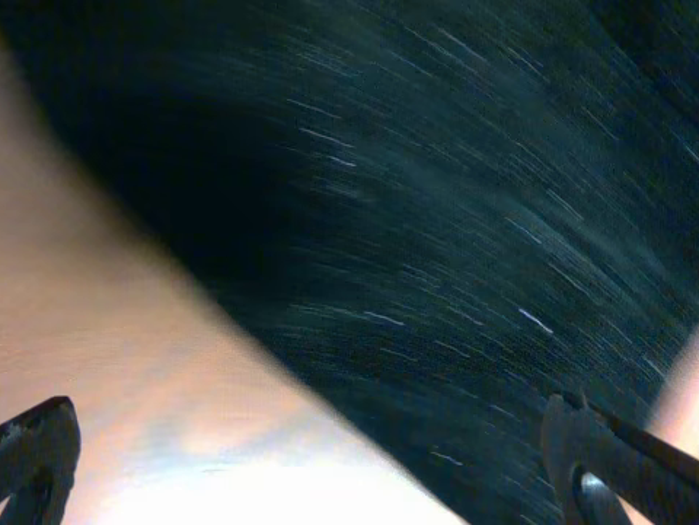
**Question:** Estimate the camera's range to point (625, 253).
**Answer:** approximately 11.5 in

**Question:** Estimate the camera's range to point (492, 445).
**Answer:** approximately 10.0 in

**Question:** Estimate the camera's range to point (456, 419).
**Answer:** approximately 9.8 in

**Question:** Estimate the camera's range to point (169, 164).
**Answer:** approximately 8.9 in

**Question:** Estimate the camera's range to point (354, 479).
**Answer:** approximately 9.1 in

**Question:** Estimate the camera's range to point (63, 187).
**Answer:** approximately 8.3 in

